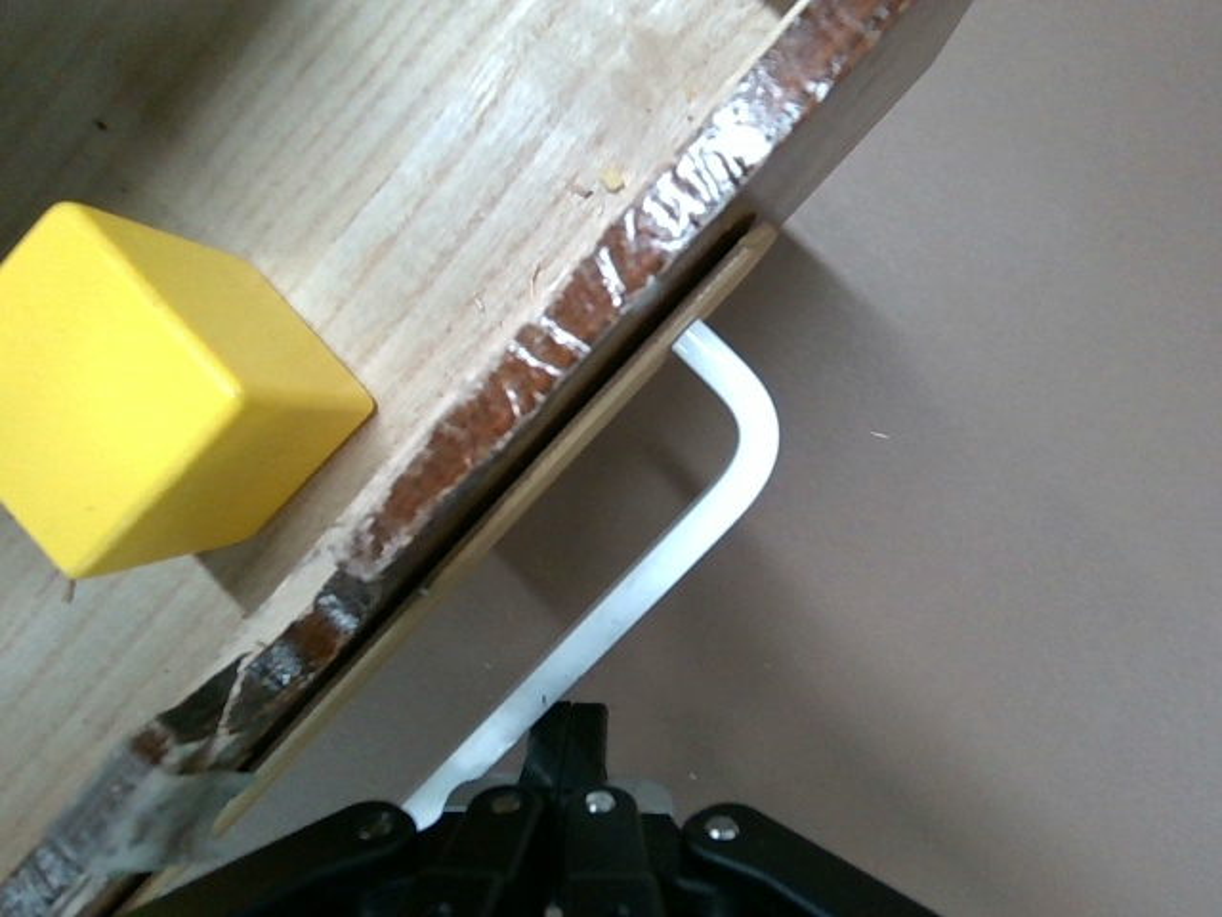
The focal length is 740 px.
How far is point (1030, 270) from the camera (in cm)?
26.4
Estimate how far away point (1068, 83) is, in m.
0.259
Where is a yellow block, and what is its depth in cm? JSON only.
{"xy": [163, 392], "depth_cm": 13.8}
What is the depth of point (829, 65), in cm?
9.6
